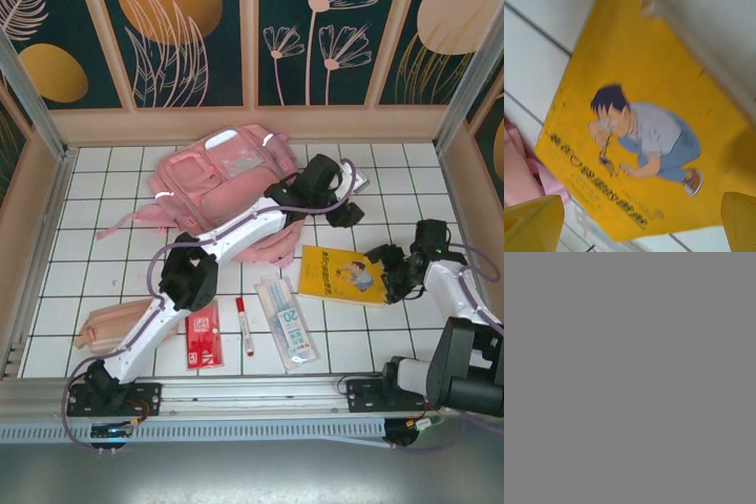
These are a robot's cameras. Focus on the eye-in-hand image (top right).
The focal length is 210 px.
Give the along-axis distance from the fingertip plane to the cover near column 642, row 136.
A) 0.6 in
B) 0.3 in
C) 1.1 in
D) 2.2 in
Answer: D) 2.2 in
